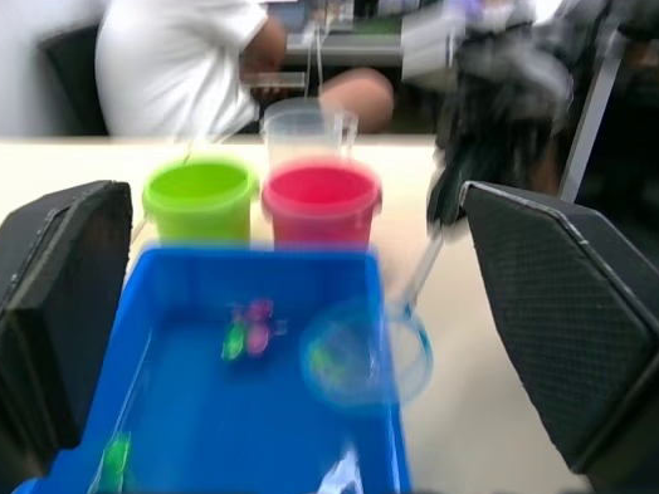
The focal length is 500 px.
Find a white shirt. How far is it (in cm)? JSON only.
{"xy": [179, 25], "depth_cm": 101.8}
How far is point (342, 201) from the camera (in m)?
0.488
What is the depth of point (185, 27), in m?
1.021
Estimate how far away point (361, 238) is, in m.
0.441
